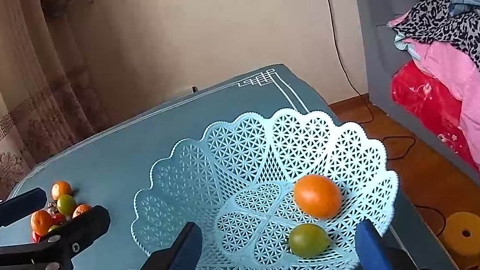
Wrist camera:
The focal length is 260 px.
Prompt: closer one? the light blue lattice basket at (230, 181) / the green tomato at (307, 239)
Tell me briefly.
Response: The green tomato.

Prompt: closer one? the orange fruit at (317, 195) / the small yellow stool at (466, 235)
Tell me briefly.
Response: The orange fruit.

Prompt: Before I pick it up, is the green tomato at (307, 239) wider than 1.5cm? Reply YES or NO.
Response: YES

